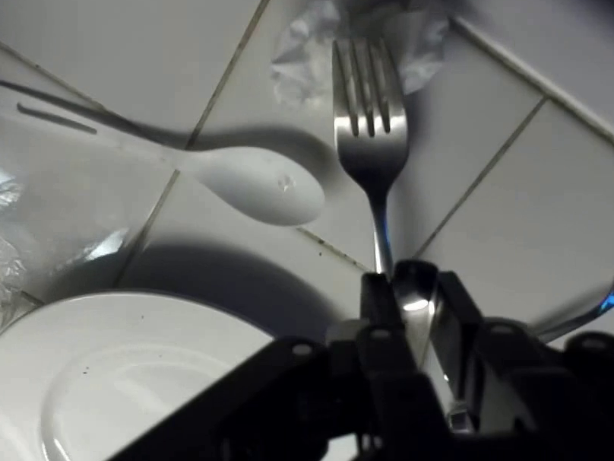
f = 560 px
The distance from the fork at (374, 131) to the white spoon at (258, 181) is 5.8 centimetres.
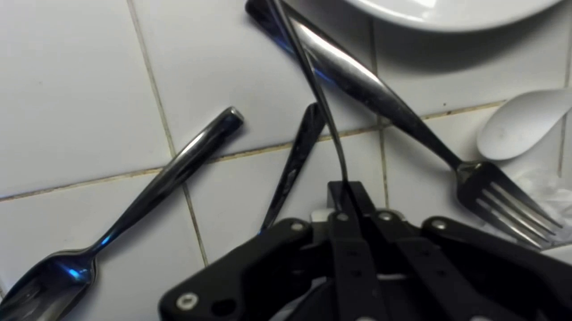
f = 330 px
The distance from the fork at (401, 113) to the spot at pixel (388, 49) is 3.4 centimetres.
